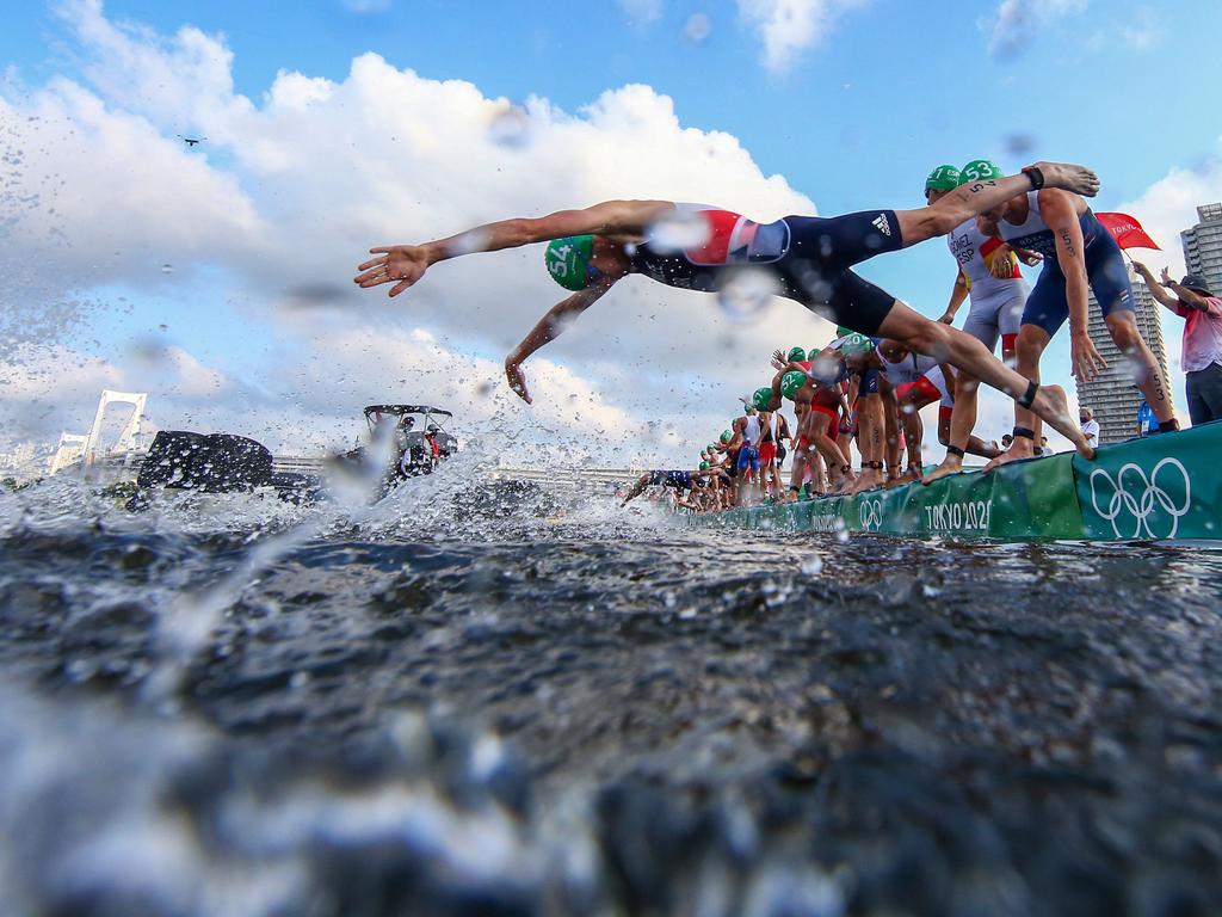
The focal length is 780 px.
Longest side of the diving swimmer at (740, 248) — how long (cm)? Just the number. 214
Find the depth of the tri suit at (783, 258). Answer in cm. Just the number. 231
